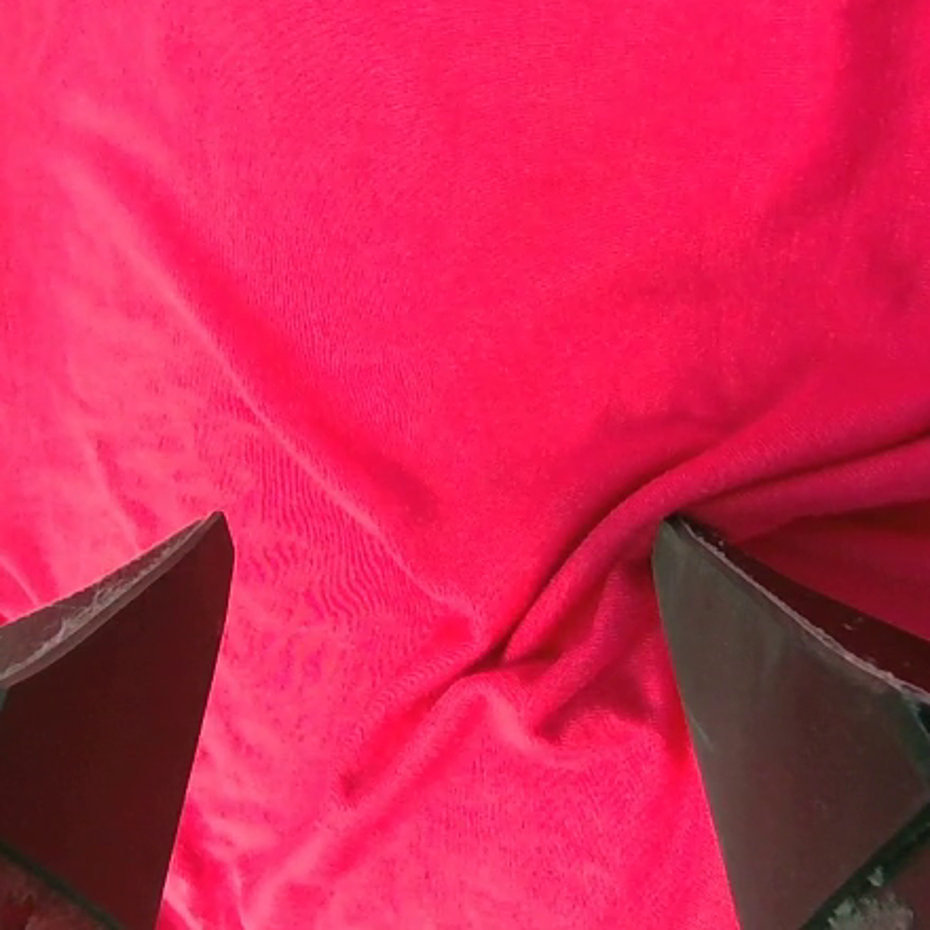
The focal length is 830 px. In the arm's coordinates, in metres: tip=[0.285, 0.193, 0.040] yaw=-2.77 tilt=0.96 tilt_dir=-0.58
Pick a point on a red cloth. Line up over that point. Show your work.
Red cloth: pixel (444, 252)
Going straight down, the gripper lands at: (530, 511)
Gap right in the picture ≈ -0.022 m
Gap up in the picture ≈ 0.053 m
Picture right, in the arm's axes = (cos(yaw), sin(yaw)) = (cos(-2.77), sin(-2.77)) = (-0.932, -0.363)
Picture up, in the arm's axes = (-sin(yaw), cos(yaw)) = (0.363, -0.932)
Move = gap right · picture right + gap up · picture up = -0.022 · (-0.932, -0.363) + 0.053 · (0.363, -0.932) = (0.040, -0.041) m
Goal = tip + move = (0.285, 0.193) + (0.040, -0.041) = (0.325, 0.152) m
Distance to move = √(0.040² + (-0.041)²) = 0.057 m
Lined up to begin with (within 0.02 m)? 0.057 ≥ 0.02, so no
